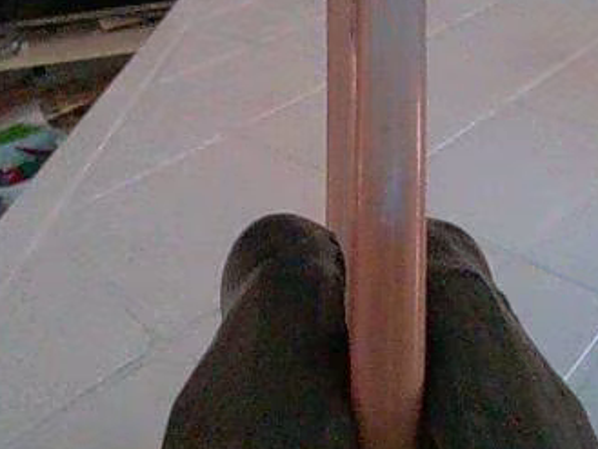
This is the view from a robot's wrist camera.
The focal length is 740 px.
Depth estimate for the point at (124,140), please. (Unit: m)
0.422

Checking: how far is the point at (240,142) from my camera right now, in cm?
40.0

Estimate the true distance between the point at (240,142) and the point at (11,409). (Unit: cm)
20.3

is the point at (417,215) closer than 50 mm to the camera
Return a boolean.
false

